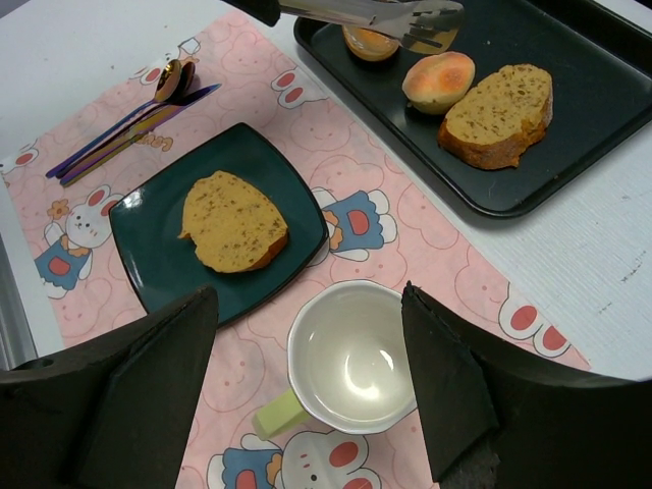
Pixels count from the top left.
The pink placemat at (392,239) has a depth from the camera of 0.359 m.
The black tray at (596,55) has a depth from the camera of 0.388 m.
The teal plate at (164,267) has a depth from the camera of 0.375 m.
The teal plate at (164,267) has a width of 0.188 m.
